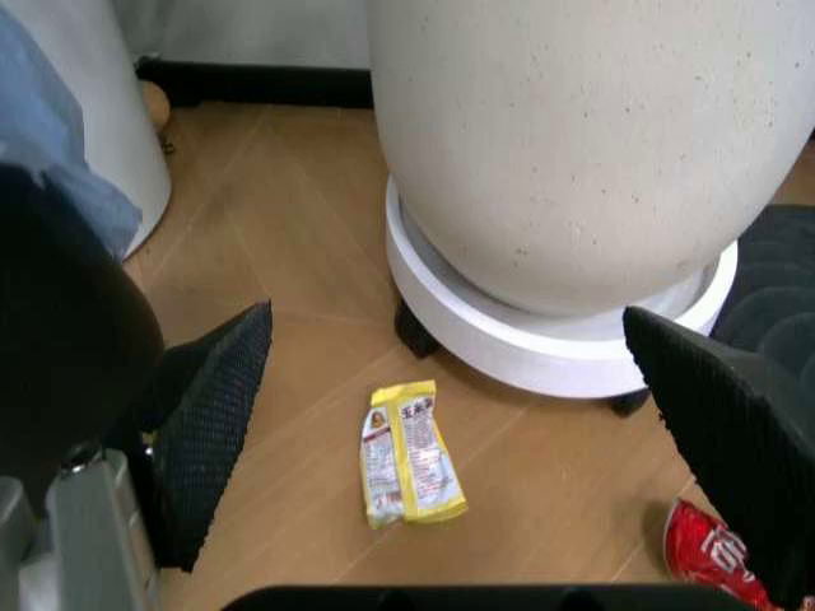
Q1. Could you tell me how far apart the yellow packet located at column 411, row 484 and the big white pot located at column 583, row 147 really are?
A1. 12.1 in

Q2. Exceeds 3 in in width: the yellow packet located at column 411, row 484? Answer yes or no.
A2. yes

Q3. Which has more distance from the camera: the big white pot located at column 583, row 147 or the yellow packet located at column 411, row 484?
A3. the yellow packet

